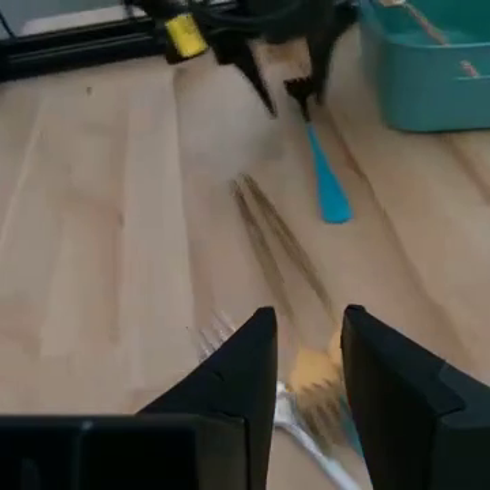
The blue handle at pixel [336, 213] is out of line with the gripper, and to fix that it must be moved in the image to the left.
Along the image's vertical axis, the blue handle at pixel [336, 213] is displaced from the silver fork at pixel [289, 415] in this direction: up.
